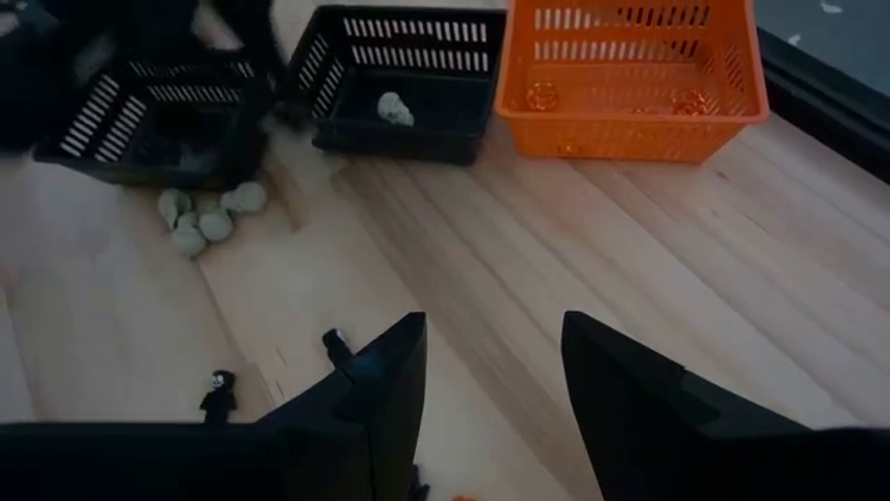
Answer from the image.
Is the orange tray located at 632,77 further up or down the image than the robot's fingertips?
In the image, the orange tray located at 632,77 appears further up.

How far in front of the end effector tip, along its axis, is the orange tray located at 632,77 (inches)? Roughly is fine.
I'd say 11 in.

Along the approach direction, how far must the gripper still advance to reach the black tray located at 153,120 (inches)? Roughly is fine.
Still 13 in.

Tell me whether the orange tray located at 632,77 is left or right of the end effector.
That's right.

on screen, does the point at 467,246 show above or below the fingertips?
In the 2D image, the point at 467,246 is above the fingertips.

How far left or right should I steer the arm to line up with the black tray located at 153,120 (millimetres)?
Maybe 277 mm left.

